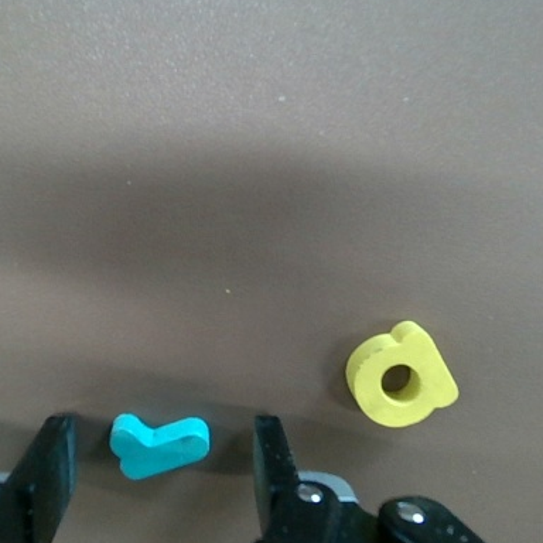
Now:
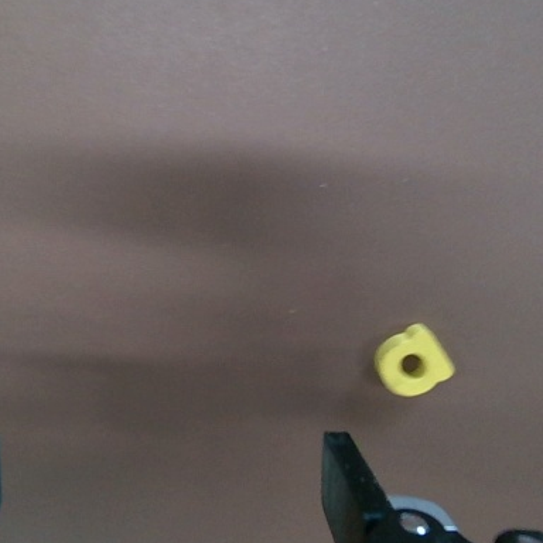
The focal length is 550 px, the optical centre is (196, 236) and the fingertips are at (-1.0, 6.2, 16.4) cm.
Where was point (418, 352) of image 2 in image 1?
[408, 362]
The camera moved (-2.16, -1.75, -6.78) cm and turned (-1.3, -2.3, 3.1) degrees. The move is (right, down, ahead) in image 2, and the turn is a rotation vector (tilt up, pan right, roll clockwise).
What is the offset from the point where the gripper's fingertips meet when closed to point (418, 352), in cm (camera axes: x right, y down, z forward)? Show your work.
Same point in image 1: (408, 362)
Lens distortion: small
Without the rotation = (408, 362) rotated by (1.3, 2.3, -3.1) degrees = (439, 339)
Shift in x = 439 − 418 = 21 px
Pixels from centre = 439 − 196 = 243 px
Depth = (focal length × move right − pixels from centre × move ahead) / shift = (550 × (-2.16) − 243 × (-6.78)) / 21 = (-1188 − (-1647.54)) / 21 = 459.54 / 21 = 21.9 cm
Right of the camera = (x − centre x) × depth / focal length = (418 − 196) × 21.9 / 550 = 8.8 cm
Down from the camera = (y − centre y) × depth / focal length = (352 − 236) × 21.9 / 550 = 4.6 cm
Offset = (right, down, depth) − fingertips = (8.8, 4.6, 21.9) − (-1.0, 6.2, 16.4) = (9.8, -1.6, 5.5) cm
Between the fingers? no
